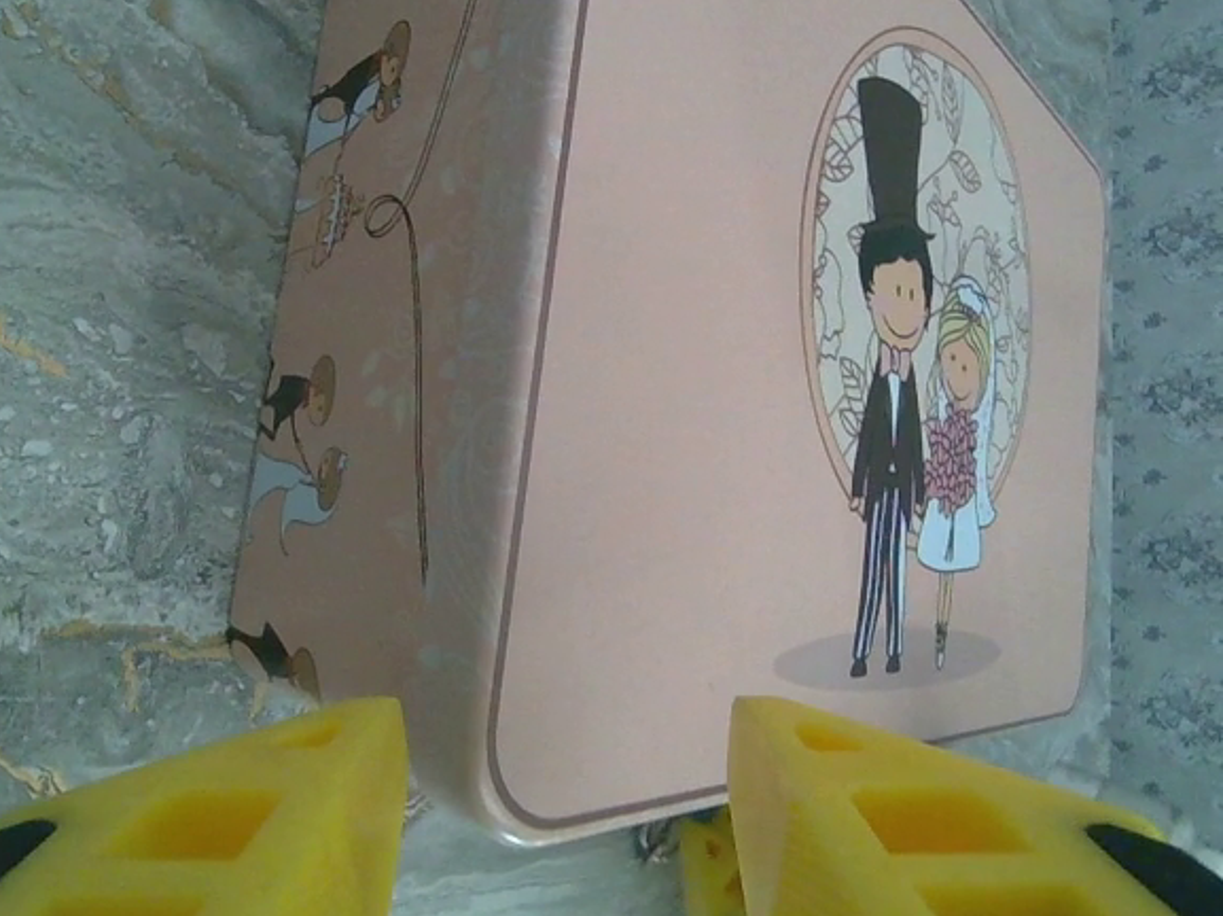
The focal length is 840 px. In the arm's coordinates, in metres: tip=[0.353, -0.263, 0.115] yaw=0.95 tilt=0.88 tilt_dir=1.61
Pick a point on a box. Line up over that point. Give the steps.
Box: at (715, 344)
Where the gripper would land: (495, 717)
Gap right in the image: about 0.043 m
Gap up in the image: about 0.050 m
Image right, in the arm's axes = (cos(yaw), sin(yaw)) = (cos(0.95), sin(0.95)) = (0.582, 0.813)
Image up, in the arm's axes = (-sin(yaw), cos(yaw)) = (-0.813, 0.582)
Move = gap right * image right + gap up * image up = 0.043 * (0.582, 0.813) + 0.050 * (-0.813, 0.582) = (-0.016, 0.064) m
Target = tip + move = (0.353, -0.263) + (-0.016, 0.064) = (0.337, -0.199) m
Length of the move = sqrt((-0.016)^2 + 0.064^2) = 0.066 m
Lined up to begin with (within 0.02 m)? 0.066 >= 0.02, so no
